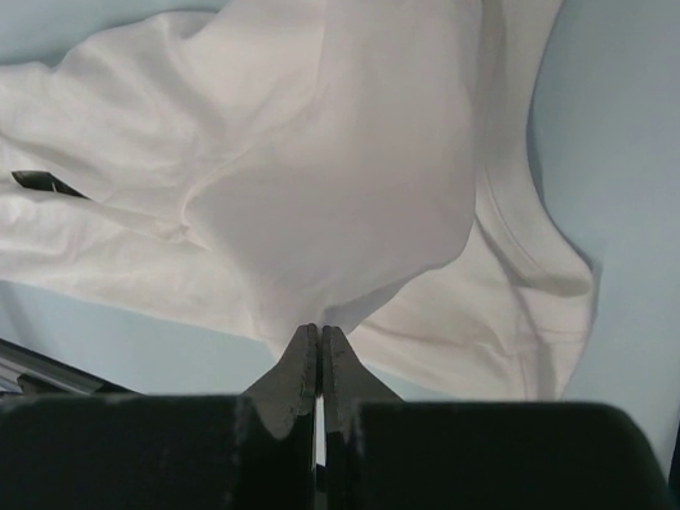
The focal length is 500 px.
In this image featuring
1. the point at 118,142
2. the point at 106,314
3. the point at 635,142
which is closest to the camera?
the point at 635,142

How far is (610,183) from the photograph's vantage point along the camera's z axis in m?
0.22

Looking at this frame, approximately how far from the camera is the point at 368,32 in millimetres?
235

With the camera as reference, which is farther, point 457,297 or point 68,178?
point 68,178

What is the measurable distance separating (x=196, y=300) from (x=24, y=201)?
0.21 metres

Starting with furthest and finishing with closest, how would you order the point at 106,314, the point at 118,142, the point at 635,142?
the point at 106,314 → the point at 118,142 → the point at 635,142

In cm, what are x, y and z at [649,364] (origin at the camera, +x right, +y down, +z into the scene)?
(14.5, 5.2, 24.2)

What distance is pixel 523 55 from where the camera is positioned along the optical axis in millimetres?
212

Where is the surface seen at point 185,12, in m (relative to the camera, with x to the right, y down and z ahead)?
(-0.094, -0.145, 0.297)

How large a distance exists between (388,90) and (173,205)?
0.18 m

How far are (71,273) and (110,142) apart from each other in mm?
173

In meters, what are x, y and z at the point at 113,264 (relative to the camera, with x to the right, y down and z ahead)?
(-0.200, 0.010, 0.429)

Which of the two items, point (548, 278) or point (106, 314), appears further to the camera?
point (106, 314)

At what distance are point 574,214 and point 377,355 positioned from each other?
14.3cm

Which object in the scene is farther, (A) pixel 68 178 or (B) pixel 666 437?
(A) pixel 68 178

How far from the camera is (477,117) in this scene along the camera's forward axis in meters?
0.23

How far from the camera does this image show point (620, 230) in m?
0.22

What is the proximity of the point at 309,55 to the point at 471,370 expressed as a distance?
18.5 cm

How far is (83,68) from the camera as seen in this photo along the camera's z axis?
1.133 feet

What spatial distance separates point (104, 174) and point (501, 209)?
29.2cm

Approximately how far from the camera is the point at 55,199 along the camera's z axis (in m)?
0.42

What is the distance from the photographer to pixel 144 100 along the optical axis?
329 mm

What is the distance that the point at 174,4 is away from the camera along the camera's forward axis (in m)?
0.30
